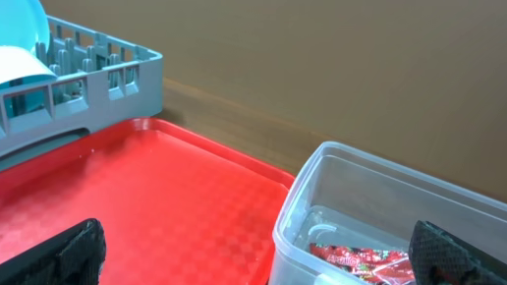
What distance is the shiny red snack wrapper from the camera at? Give it in cm. -> 32.3 cm
sideways and vertical correction to aim the gripper at the shiny red snack wrapper? Give it in cm. -> Right by 12.6 cm; down by 20.0 cm
